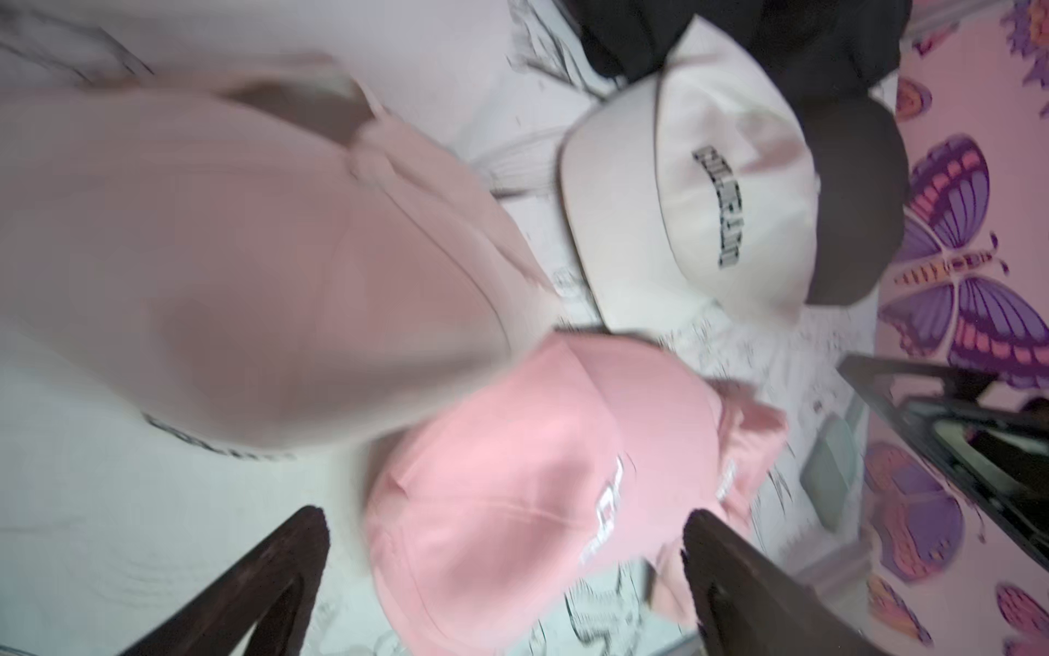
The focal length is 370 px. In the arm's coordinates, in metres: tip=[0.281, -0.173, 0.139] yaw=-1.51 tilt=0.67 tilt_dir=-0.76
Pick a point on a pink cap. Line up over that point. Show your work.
Pink cap: at (555, 479)
Spot straight below the gripper: (417, 436)
Gap right in the image ≈ 0.069 m
Gap up in the image ≈ -0.030 m
Image right, in the arm's axes = (cos(yaw), sin(yaw)) = (cos(-1.51), sin(-1.51)) = (0.061, -0.998)
Image up, in the arm's axes = (-sin(yaw), cos(yaw)) = (0.998, 0.061)
Move = gap right · image right + gap up · image up = 0.069 · (0.061, -0.998) + (-0.030) · (0.998, 0.061) = (-0.026, -0.071) m
Target = tip + move = (0.281, -0.173) + (-0.026, -0.071) = (0.255, -0.244) m
Length of the move = √((-0.026)² + (-0.071)²) = 0.076 m
Lined up already (within 0.02 m)? 0.076 ≥ 0.02, so no
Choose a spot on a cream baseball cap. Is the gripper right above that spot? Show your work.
Cream baseball cap: at (690, 187)
Spot straight below the gripper: (417, 436)
Gap right in the image ≈ 0.208 m
Gap up in the image ≈ 0.137 m
Image right, in the arm's axes = (cos(yaw), sin(yaw)) = (cos(-1.51), sin(-1.51)) = (0.061, -0.998)
Image up, in the arm's axes = (-sin(yaw), cos(yaw)) = (0.998, 0.061)
Move = gap right · image right + gap up · image up = 0.208 · (0.061, -0.998) + 0.137 · (0.998, 0.061) = (0.149, -0.199) m
Target = tip + move = (0.281, -0.173) + (0.149, -0.199) = (0.430, -0.372) m
Length of the move = √(0.149² + (-0.199)²) = 0.249 m
Lined up (within 0.02 m)? 0.249 ≥ 0.02, so no
